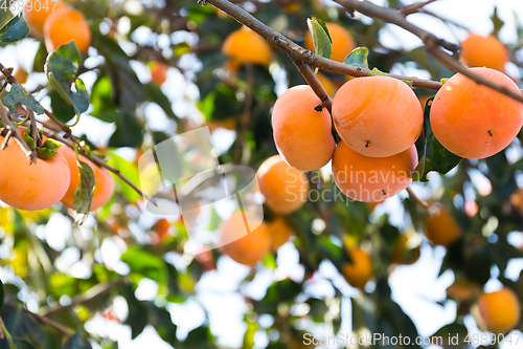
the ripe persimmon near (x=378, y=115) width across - 6.7 cm
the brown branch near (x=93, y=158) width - 0.5 cm
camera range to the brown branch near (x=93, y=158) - 55.0 cm
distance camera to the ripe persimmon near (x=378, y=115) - 47.2 cm
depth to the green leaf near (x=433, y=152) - 51.8 cm
